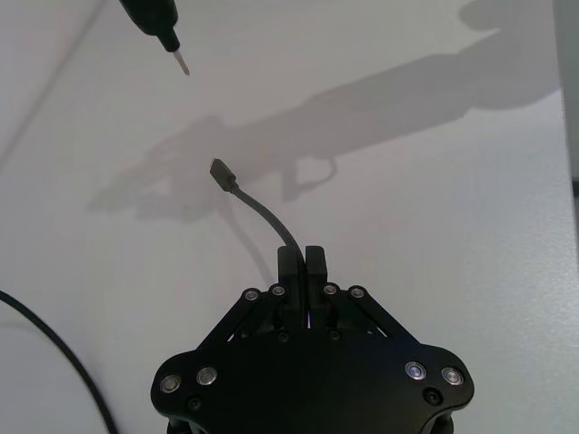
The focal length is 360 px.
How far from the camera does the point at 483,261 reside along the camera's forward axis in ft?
0.720

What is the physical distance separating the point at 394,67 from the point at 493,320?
0.757 ft

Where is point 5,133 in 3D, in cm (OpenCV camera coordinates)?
(-35.5, -10.4, 44.3)

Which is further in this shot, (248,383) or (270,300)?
(270,300)

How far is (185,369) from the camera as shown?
101 millimetres

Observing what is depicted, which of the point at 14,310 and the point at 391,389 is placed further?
the point at 14,310

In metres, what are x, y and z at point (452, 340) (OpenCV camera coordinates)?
(0.093, 0.071, 0.205)

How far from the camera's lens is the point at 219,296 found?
25.9cm

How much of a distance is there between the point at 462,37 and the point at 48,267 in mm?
422

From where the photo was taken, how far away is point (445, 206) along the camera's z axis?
0.244m

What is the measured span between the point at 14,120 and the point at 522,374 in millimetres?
583

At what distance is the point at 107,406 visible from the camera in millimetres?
235

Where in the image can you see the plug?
(217,169)

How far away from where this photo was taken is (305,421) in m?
0.087

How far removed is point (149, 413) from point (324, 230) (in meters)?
0.167

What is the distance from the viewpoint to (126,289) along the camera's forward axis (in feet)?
0.923

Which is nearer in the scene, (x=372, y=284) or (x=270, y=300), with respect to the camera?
(x=270, y=300)

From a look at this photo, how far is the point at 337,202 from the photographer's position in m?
0.271
